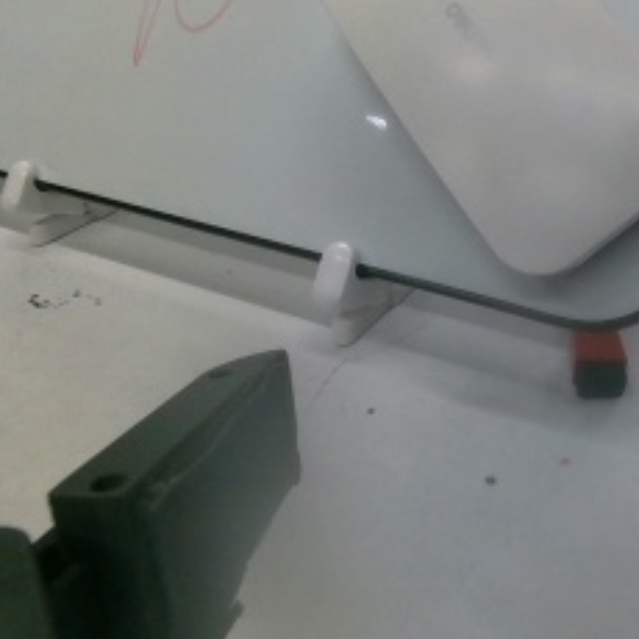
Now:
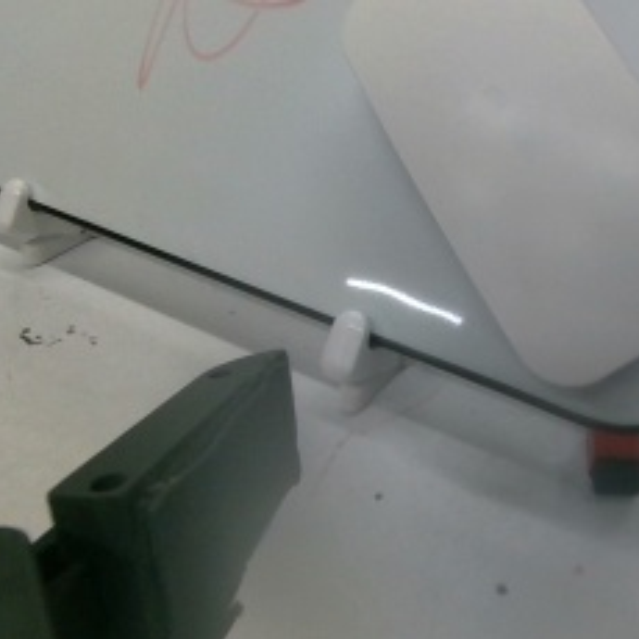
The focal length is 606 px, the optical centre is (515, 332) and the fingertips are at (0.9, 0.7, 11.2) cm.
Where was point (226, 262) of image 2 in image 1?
[219, 215]
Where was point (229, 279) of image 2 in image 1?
[222, 230]
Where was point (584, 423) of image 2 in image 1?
[562, 324]
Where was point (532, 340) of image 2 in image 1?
[503, 233]
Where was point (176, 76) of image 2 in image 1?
[169, 50]
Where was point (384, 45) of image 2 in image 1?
out of view
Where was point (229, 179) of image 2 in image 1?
[220, 137]
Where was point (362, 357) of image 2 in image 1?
[350, 286]
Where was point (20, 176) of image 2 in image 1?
[26, 158]
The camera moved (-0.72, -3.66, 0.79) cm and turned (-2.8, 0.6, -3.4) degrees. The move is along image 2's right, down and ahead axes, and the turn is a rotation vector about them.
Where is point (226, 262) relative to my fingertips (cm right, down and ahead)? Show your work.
In image 1: (219, 215)
Lens distortion: small
Corrected for the turn = (219, 215) rotated by (2.8, -0.6, 3.4) degrees = (216, 165)
Disparity in y = 165 - 262 = -97 px
Pixels from centre = 165 - 332 = -167 px
Depth = (focal length * move down - pixels from centre * move ahead) / disparity = (606 * (-3.66) - (-167) * 0.79) / (-97) = (-2217.96 - (-131.93)) / (-97) = -2086.03 / (-97) = 21.5 cm
Right of the camera = (x - centre x) * depth / focal length = (226 - 515) * 21.5 / 606 = -10.3 cm
Down from the camera = (y - centre y) * depth / focal length = (262 - 332) * 21.5 / 606 = -2.5 cm
From the fingertips = (right, down, depth) - fingertips = (-10.3, -2.5, 21.5) - (0.9, 0.7, 11.2) = (-11.2, -3.2, 10.3) cm
If I closed now, would that point be between the fingertips? no
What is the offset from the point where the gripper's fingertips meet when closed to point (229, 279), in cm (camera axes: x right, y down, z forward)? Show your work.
In image 1: (222, 230)
Lens distortion: small
Corrected for the turn = (222, 230) rotated by (2.8, -0.6, 3.4) degrees = (219, 181)
Disparity in y = 181 - 279 = -98 px
Pixels from centre = 181 - 332 = -151 px
Depth = (focal length * move down - pixels from centre * move ahead) / disparity = (606 * (-3.66) - (-151) * 0.79) / (-98) = (-2217.96 - (-119.29)) / (-98) = -2098.67 / (-98) = 21.4 cm
Right of the camera = (x - centre x) * depth / focal length = (229 - 515) * 21.4 / 606 = -10.1 cm
Down from the camera = (y - centre y) * depth / focal length = (279 - 332) * 21.4 / 606 = -1.9 cm
From the fingertips = (right, down, depth) - fingertips = (-10.1, -1.9, 21.4) - (0.9, 0.7, 11.2) = (-11.0, -2.6, 10.2) cm
If I closed now, would that point be between the fingertips? no
